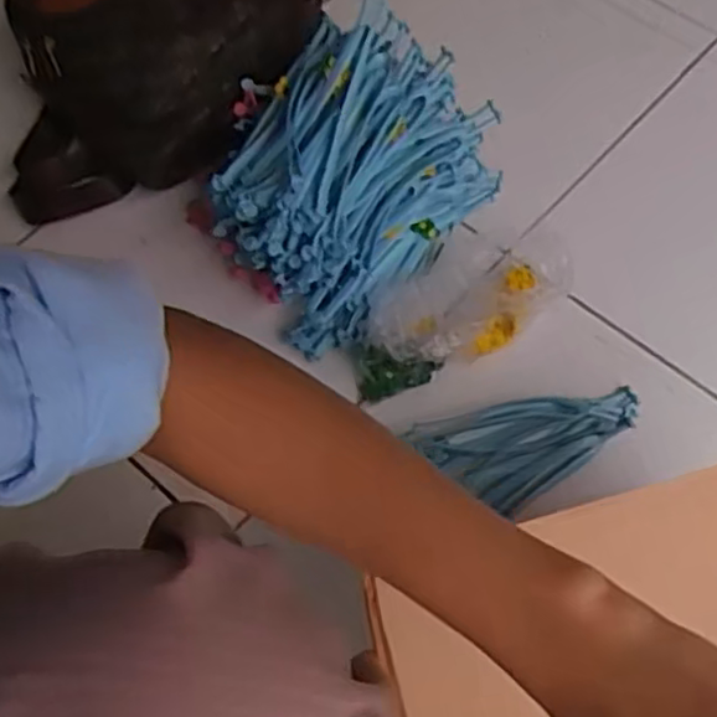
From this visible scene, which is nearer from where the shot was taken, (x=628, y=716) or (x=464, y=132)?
(x=628, y=716)

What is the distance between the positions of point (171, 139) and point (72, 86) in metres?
0.107

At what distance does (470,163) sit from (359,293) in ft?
0.545

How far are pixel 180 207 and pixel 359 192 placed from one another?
0.231 meters

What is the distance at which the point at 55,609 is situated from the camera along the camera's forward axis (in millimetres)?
290

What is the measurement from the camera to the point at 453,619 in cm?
27.6

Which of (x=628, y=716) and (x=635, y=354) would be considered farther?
(x=635, y=354)

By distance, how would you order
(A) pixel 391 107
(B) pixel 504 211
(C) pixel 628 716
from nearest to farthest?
(C) pixel 628 716 → (A) pixel 391 107 → (B) pixel 504 211

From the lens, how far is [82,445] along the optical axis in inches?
11.46

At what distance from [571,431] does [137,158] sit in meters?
0.502

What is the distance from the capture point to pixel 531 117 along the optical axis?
3.772 feet

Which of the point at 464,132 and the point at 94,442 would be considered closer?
the point at 94,442

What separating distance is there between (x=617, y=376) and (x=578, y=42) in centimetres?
53.0

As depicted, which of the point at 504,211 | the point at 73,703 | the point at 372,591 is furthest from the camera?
the point at 504,211

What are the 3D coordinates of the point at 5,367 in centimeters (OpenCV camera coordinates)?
(-11.3, 0.4, 27.3)

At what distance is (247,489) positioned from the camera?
1.012 feet

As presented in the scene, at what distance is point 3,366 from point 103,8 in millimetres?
615

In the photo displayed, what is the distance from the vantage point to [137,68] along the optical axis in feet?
2.614

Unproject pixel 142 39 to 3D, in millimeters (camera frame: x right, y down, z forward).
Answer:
(-196, -290, 786)

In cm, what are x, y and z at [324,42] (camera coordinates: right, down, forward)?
(-2.9, -28.5, 76.6)

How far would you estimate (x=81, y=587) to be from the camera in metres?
0.298

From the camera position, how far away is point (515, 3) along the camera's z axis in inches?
41.88

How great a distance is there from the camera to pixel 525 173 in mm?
1181
